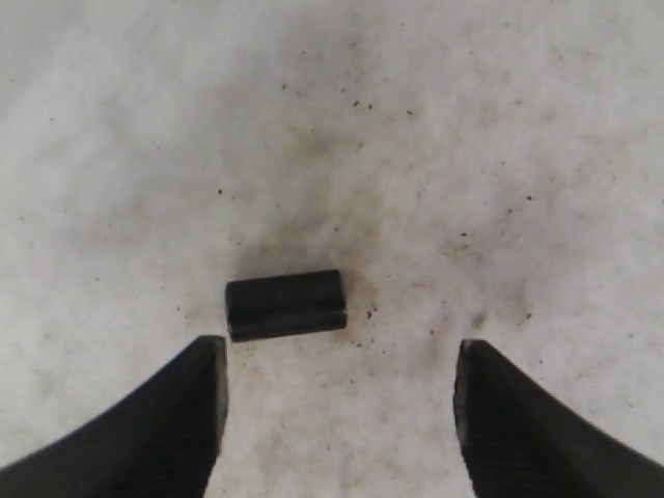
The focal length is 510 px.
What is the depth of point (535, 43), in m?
0.153
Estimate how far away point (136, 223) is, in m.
0.152
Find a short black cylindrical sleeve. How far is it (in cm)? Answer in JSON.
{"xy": [285, 304], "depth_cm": 14.4}
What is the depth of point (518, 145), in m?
0.158
